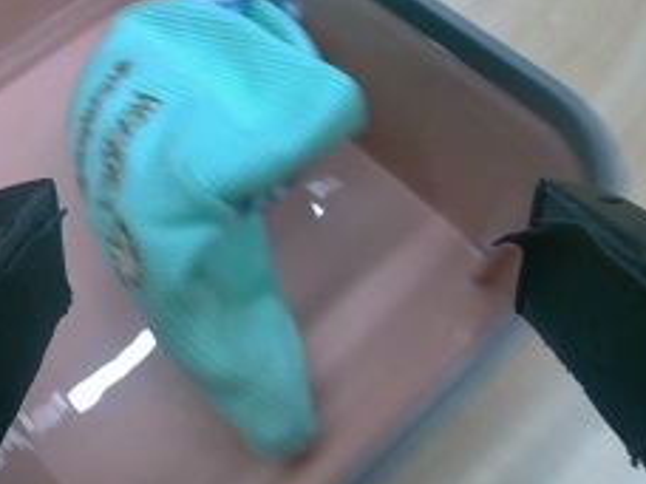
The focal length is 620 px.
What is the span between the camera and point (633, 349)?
83 mm

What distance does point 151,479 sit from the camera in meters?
0.219

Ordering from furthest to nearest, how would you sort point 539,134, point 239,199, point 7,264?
point 539,134 > point 239,199 > point 7,264

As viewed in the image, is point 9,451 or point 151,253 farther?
point 9,451

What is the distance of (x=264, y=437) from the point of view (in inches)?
7.76

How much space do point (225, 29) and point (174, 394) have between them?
0.134 metres

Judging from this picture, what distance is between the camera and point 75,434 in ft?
0.734

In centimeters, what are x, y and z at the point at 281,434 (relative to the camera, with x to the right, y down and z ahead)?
(-1.4, 6.1, 19.7)

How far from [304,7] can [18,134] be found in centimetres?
14.6

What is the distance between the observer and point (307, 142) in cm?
17.5

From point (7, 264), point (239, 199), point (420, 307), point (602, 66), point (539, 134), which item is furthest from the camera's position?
point (602, 66)

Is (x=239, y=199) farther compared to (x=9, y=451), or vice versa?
(x=9, y=451)

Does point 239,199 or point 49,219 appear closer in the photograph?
point 49,219

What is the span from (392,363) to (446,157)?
0.265ft

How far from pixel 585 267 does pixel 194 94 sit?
126 mm

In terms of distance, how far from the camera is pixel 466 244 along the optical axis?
10.20 inches

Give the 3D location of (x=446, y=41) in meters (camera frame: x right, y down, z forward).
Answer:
(0.039, -0.065, 0.202)

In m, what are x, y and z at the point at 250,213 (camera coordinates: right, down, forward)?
(-0.022, -0.008, 0.180)

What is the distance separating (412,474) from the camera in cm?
22.4

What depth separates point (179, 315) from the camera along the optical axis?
0.603 feet

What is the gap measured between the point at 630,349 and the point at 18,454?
20.7 cm

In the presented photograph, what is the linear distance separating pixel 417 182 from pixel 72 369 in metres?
0.159

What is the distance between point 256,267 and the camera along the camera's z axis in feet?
0.615
